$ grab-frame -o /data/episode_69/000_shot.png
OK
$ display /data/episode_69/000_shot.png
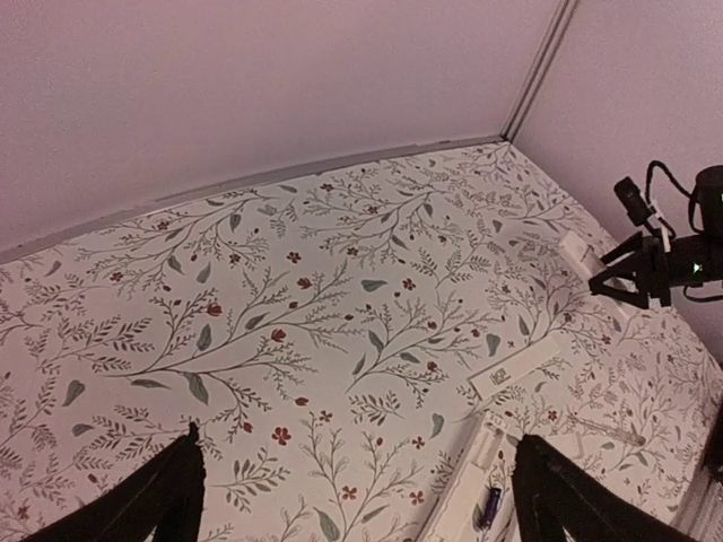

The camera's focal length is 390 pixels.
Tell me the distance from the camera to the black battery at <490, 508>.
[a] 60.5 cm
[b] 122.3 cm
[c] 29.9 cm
c
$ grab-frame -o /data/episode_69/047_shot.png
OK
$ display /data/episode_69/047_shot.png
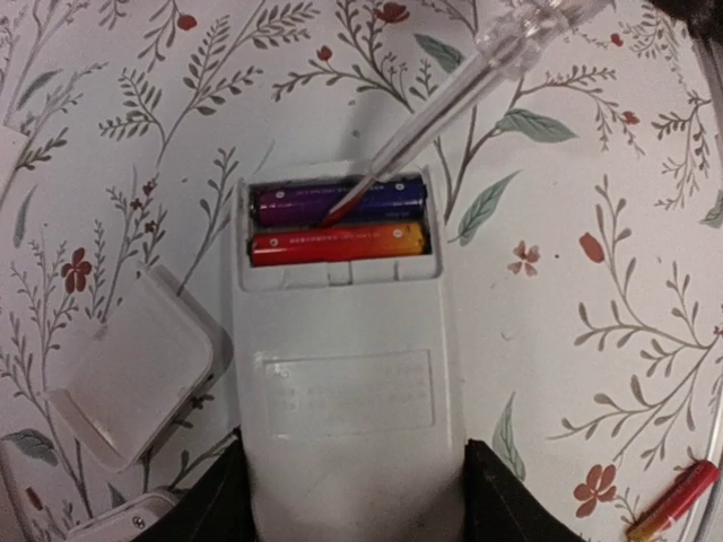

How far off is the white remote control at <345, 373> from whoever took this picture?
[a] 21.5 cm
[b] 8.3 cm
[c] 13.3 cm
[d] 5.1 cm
b
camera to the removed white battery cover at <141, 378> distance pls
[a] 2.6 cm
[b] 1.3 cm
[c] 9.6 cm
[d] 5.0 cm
c
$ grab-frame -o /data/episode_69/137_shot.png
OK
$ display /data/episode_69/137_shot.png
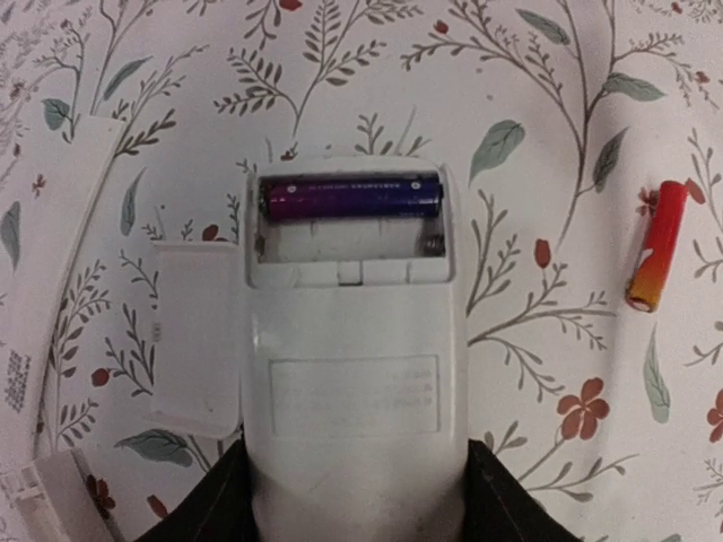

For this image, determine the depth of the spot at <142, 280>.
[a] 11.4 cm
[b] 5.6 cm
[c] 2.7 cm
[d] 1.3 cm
a
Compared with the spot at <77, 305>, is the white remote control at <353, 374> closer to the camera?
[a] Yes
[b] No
a
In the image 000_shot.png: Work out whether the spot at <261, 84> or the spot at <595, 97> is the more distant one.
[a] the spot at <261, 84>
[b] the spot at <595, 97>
b
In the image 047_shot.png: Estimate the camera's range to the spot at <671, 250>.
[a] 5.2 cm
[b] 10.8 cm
b
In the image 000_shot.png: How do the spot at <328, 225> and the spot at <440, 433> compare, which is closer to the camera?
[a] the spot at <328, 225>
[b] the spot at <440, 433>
b
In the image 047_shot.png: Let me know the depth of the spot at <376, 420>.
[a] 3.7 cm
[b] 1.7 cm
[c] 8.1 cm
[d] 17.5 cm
c
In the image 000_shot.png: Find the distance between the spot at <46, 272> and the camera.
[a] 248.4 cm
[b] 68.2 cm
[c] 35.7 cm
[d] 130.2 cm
c
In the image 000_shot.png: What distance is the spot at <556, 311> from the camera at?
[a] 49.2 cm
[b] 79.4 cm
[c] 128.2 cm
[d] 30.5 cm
a
